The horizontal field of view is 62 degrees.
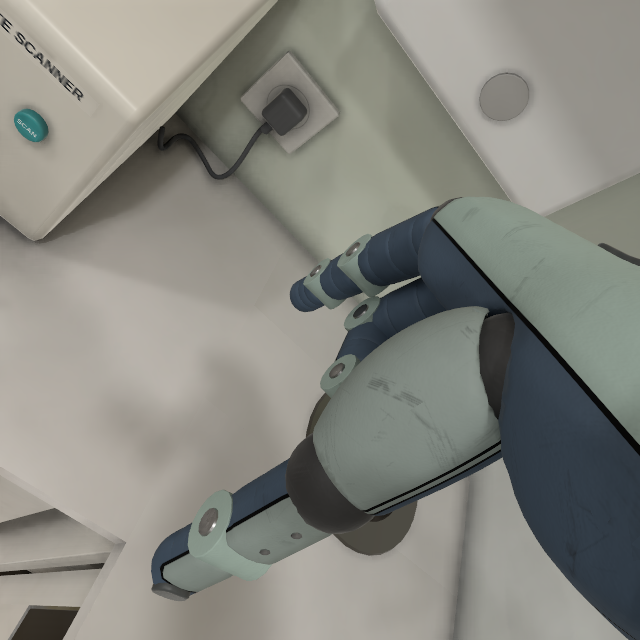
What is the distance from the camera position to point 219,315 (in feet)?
1.963

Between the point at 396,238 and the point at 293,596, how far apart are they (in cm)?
51.2

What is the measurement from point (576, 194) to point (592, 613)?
18.34 inches

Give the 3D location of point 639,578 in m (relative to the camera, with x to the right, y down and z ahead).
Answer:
(0.033, 0.027, 0.056)

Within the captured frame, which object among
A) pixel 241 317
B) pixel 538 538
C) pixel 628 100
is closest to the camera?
pixel 538 538

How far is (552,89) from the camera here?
437mm

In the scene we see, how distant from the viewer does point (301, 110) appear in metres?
0.577

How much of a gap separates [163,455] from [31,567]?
10.16 inches

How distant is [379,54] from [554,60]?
0.182m

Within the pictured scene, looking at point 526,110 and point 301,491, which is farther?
point 526,110

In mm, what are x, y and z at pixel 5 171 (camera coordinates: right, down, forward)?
(-240, -114, 409)

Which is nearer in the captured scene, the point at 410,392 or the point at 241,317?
the point at 410,392

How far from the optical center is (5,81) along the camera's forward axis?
350 millimetres

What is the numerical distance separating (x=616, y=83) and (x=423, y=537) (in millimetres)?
573

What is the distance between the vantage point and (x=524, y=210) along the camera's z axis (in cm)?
10.6

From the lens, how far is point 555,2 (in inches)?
15.56

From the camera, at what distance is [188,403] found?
20.97 inches

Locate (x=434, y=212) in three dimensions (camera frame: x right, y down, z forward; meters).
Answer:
(0.027, -0.025, 0.125)

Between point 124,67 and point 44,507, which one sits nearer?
point 124,67

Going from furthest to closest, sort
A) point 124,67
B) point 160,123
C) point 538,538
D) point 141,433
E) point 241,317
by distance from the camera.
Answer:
point 241,317 > point 160,123 > point 141,433 > point 124,67 > point 538,538

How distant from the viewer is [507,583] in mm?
695

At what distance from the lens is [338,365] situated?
14.1cm

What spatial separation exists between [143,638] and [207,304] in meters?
0.317
